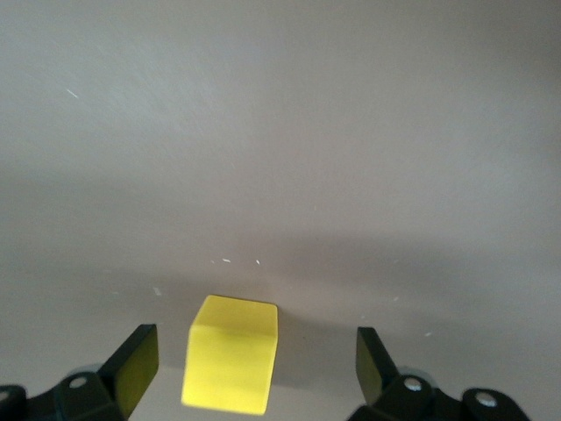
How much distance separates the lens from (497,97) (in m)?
0.219

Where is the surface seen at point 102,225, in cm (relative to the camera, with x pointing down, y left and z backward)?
(1.0, 12.4, -23.3)

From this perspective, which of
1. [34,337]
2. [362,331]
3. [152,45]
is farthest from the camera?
[34,337]

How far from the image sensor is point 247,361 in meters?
0.195

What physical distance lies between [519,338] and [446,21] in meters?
0.222

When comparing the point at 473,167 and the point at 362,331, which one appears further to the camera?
the point at 473,167

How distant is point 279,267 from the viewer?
23.5 centimetres

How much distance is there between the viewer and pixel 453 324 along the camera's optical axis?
0.238 metres

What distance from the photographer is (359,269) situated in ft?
0.768

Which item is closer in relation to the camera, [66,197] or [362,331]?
[362,331]

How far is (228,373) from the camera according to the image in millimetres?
196

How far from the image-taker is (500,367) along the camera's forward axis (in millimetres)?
241

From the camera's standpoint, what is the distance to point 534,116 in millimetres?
221

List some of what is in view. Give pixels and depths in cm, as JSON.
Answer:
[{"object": "yellow block", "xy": [231, 367], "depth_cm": 19.5}]

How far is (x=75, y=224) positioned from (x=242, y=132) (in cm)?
13.2

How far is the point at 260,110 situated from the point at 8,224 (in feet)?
0.630

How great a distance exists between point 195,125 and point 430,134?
0.155 meters

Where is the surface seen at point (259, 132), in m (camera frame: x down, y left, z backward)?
(-0.052, 0.015, -0.224)
